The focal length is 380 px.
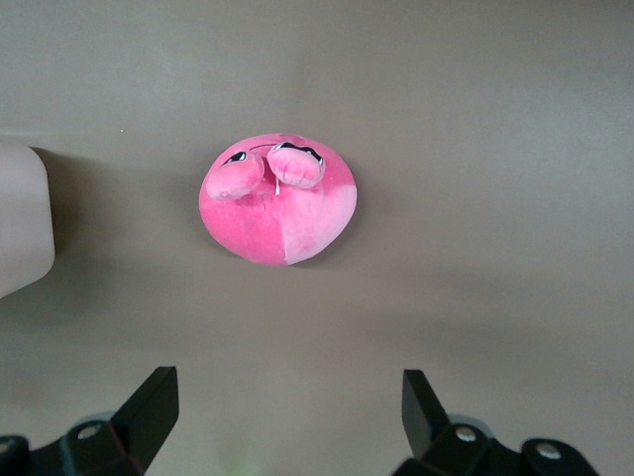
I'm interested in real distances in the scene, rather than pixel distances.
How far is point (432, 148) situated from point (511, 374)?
36.3cm

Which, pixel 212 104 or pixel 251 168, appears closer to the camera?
pixel 251 168

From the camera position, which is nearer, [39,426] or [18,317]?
[18,317]

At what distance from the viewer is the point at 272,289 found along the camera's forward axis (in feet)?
1.85

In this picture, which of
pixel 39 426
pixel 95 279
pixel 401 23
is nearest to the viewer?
pixel 401 23

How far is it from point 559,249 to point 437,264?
0.17 metres

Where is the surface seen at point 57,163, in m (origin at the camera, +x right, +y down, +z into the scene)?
(-0.369, -0.108, 0.535)

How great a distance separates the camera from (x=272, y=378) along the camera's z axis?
59.6 centimetres

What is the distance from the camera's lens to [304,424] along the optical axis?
611mm

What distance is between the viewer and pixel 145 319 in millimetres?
583

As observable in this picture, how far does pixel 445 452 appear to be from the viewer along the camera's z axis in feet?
0.32

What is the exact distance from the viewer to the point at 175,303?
1.888 feet

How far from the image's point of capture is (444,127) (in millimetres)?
509

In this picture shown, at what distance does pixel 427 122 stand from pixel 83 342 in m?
0.61

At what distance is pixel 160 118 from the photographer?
519 millimetres

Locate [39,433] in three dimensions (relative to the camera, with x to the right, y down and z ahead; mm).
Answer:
(-466, 323, 633)

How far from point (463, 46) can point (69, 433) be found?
0.55 metres
